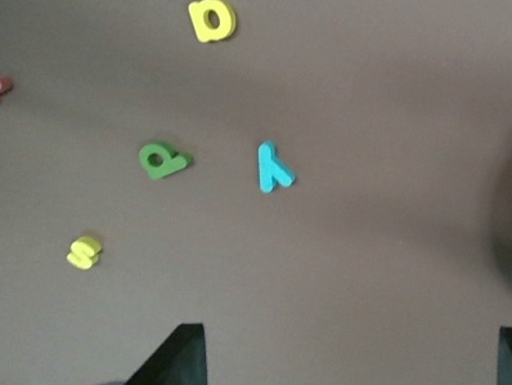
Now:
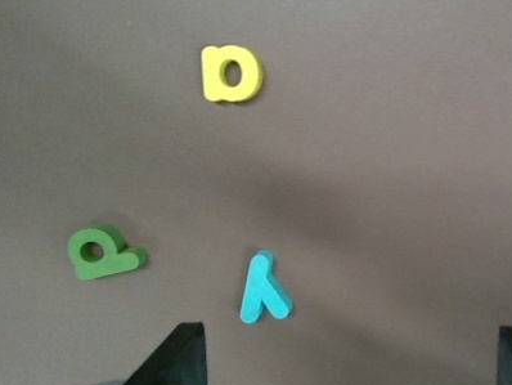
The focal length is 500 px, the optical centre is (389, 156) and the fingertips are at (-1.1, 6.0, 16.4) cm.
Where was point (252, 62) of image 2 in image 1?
[225, 8]
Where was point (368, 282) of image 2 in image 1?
[344, 151]
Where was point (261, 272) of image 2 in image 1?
[267, 156]
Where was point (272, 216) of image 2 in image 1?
[266, 116]
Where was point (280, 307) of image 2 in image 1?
[285, 178]
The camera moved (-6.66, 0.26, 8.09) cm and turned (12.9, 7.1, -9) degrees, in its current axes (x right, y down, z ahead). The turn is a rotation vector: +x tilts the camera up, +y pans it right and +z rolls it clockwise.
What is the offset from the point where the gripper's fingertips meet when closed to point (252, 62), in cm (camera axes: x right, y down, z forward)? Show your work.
Match in image 1: (225, 8)
Lens distortion: small
Corrected for the turn = (225, 8) rotated by (-12.9, -7.1, 9) degrees = (180, 92)
Parallax in x = 180 - 252 = -72 px
Pixels from centre = 180 - 389 = -209 px
Depth = (focal length * move right - pixels from centre * move ahead) / parallax = (500 * (-6.66) - (-209) * 8.09) / (-72) = (-3330 - (-1690.81)) / (-72) = -1639.19 / (-72) = 22.8 cm
Right of the camera = (x - centre x) * depth / focal length = (252 - 389) * 22.8 / 500 = -6.2 cm
Down from the camera = (y - centre y) * depth / focal length = (62 - 156) * 22.8 / 500 = -4.3 cm
From the fingertips = (right, down, depth) - fingertips = (-6.2, -4.3, 22.8) - (-1.1, 6.0, 16.4) = (-5.1, -10.3, 6.4) cm
Between the fingers? no
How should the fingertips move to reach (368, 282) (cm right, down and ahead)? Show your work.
Match in image 1: (344, 151)
Lens distortion: small
Corrected for the turn = (344, 151) rotated by (-12.9, -7.1, 9) degrees = (271, 254)
Parallax in x = 271 - 368 = -97 px
Pixels from centre = 271 - 389 = -118 px
Depth = (focal length * move right - pixels from centre * move ahead) / parallax = (500 * (-6.66) - (-118) * 8.09) / (-97) = (-3330 - (-954.62)) / (-97) = -2375.38 / (-97) = 24.5 cm
Right of the camera = (x - centre x) * depth / focal length = (368 - 389) * 24.5 / 500 = -1.0 cm
Down from the camera = (y - centre y) * depth / focal length = (282 - 156) * 24.5 / 500 = 6.2 cm
From the fingertips = (right, down, depth) - fingertips = (-1.0, 6.2, 24.5) - (-1.1, 6.0, 16.4) = (0.1, 0.2, 8.1) cm
Between the fingers? no
